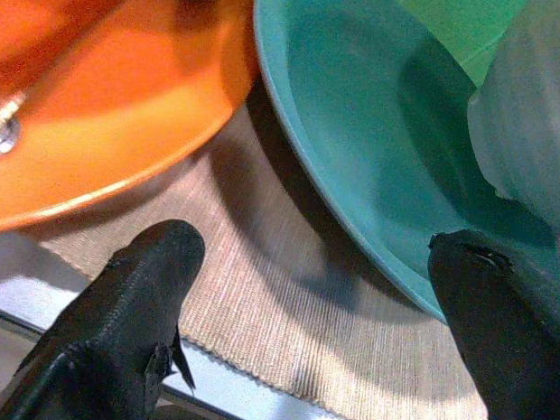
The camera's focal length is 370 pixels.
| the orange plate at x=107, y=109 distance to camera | 121 mm |
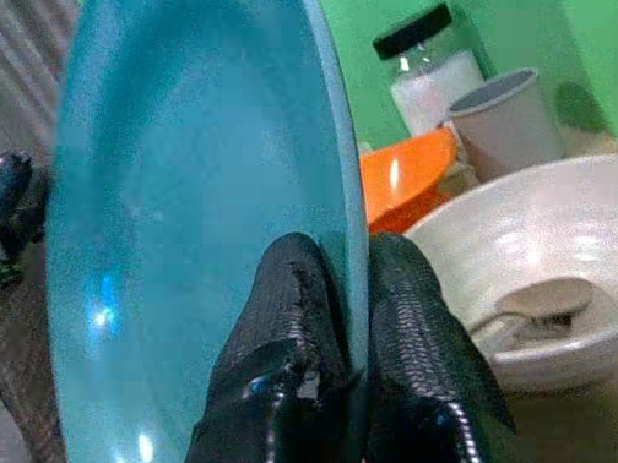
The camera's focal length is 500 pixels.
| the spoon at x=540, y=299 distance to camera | 276 mm |
